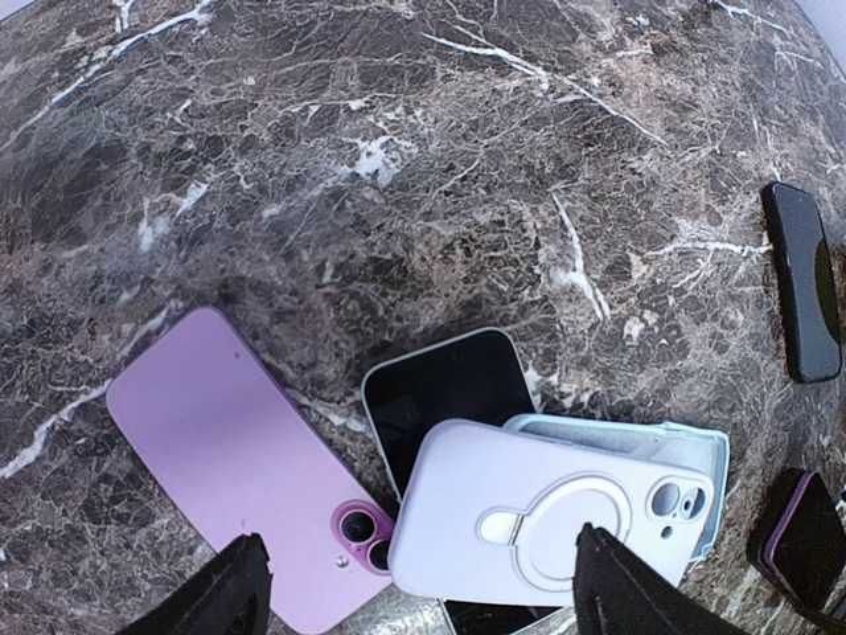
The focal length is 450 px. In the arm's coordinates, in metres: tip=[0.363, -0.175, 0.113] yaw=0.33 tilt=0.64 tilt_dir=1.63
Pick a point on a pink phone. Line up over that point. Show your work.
Pink phone: at (198, 406)
Spot straight below the gripper: (377, 487)
Gap right in the picture: about -0.076 m
Gap up in the picture: about 0.034 m
Picture right, in the arm's axes = (cos(yaw), sin(yaw)) = (cos(0.33), sin(0.33)) = (0.946, 0.324)
Picture up, in the arm's axes = (-sin(yaw), cos(yaw)) = (-0.324, 0.946)
Move = gap right * picture right + gap up * picture up = -0.076 * (0.946, 0.324) + 0.034 * (-0.324, 0.946) = (-0.083, 0.008) m
Goal = tip + move = (0.363, -0.175) + (-0.083, 0.008) = (0.280, -0.167) m
Length of the move = sqrt((-0.083)^2 + 0.008^2) = 0.083 m
Lined up before the move (within 0.02 m)? 0.083 >= 0.02, so no
